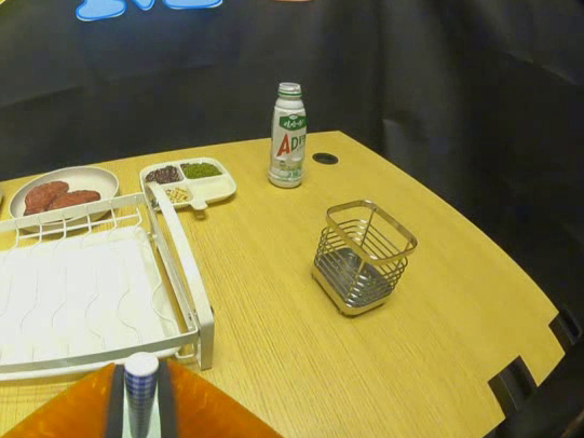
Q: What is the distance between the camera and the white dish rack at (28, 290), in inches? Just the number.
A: 12.9
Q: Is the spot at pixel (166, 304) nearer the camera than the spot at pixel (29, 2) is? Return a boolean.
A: true
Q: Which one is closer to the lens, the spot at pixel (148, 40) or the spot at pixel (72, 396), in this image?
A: spot at pixel (72, 396)
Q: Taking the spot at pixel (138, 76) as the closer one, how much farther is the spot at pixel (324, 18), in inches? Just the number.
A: 7.5
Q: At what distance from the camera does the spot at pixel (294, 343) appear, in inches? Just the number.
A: 13.4
